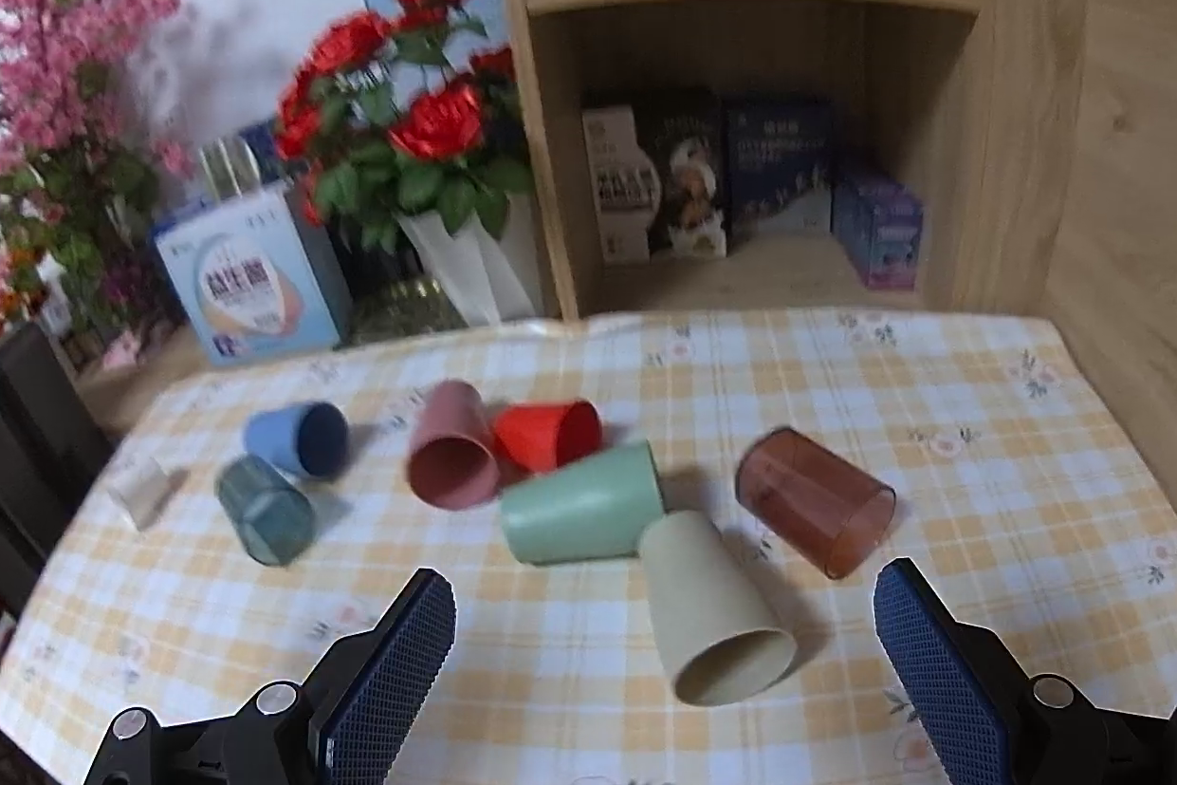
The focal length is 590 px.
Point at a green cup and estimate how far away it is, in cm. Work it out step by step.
Pixel: (592, 510)
Opposite edges: (503, 534), (660, 492)
Apparent size = √((660 - 503)² + (534 - 492)²) = 163 px
Real size ≈ 10.7 cm
Depth = focal length × real size / apparent size = 590 × 10.7 / 163 = 38.7 cm
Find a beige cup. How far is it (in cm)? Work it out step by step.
Pixel: (697, 582)
Opposite edges: (656, 644), (747, 579)
Apparent size = √((747 - 656)² + (644 - 579)²) = 112 px
Real size ≈ 6.0 cm
Depth = focal length × real size / apparent size = 590 × 6.0 / 112 = 31.6 cm
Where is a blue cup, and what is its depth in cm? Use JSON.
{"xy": [302, 440], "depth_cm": 45.7}
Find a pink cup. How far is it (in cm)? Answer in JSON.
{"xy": [450, 471], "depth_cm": 46.3}
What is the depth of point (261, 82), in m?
0.714
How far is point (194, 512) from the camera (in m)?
0.465
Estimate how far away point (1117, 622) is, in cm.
30.3
